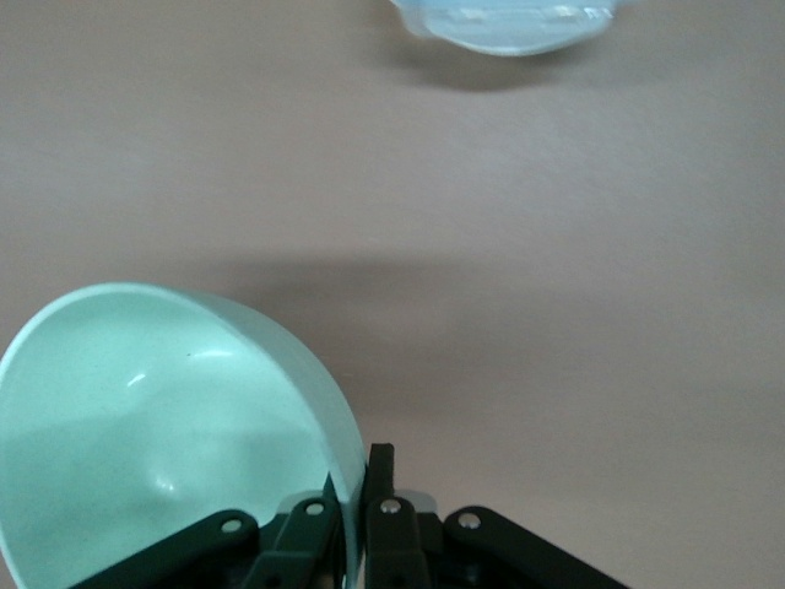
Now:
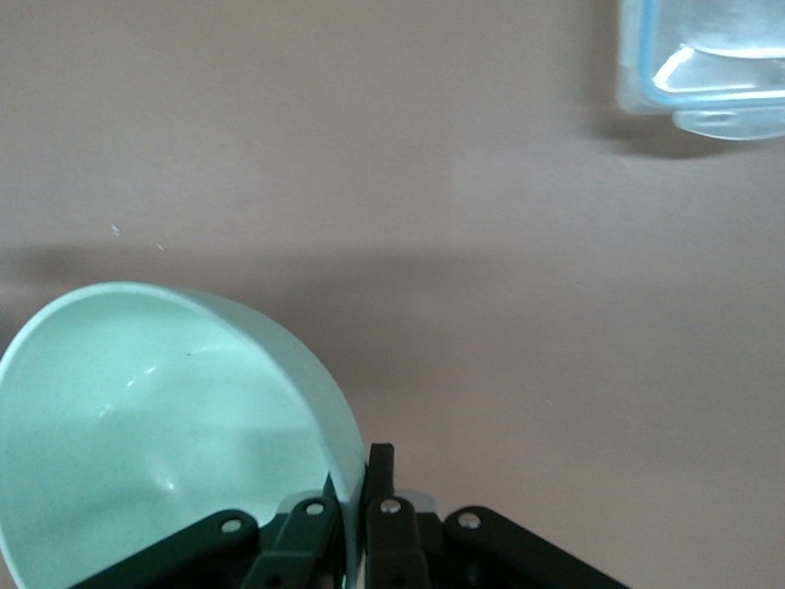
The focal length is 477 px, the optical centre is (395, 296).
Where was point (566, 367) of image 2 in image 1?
[354, 332]
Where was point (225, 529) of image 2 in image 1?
on the gripper
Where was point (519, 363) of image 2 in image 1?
[302, 329]
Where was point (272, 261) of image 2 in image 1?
[14, 208]
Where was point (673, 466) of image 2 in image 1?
[476, 445]
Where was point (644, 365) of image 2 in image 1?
[440, 328]
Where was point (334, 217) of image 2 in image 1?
[83, 153]
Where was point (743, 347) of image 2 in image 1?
[545, 306]
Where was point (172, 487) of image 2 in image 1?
moved
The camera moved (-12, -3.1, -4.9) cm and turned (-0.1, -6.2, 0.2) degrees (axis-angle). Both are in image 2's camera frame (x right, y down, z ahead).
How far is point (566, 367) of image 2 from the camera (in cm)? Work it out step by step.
Match in image 1: (354, 332)
Lens distortion: small
Without the rotation = (354, 332) rotated by (0.1, 6.2, -0.2) degrees = (406, 331)
Parallax in x = 406 − 566 = -160 px
Pixels from centre = 406 − 395 = 11 px
Depth = (focal length × move right − pixels from centre × move ahead) ÷ parallax = (477 × (-12) − 11 × (-4.9)) ÷ (-160) = (-5724 − (-53.9)) ÷ (-160) = -5670.1 ÷ (-160) = 35.4 cm
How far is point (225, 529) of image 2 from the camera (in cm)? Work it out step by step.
Match in image 1: it moves with the camera, so can't triangulate
Depth ≈ 10.7 cm
